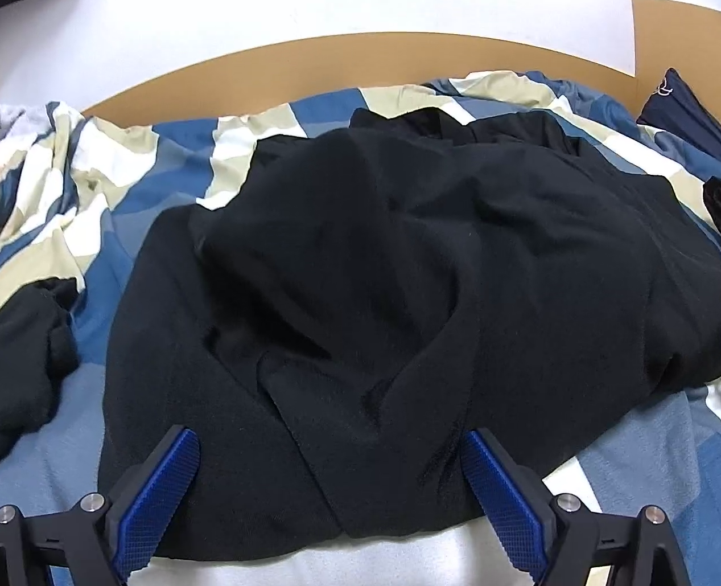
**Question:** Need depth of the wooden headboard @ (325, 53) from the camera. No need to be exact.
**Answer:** 0.73 m.

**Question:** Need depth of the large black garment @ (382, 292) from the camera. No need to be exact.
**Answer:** 0.14 m.

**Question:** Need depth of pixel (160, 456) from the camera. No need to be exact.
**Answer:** 0.08 m.

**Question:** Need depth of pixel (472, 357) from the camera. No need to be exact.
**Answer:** 0.12 m.

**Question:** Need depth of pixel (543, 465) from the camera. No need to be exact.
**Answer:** 0.11 m.

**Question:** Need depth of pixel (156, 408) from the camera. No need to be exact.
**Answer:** 0.11 m.

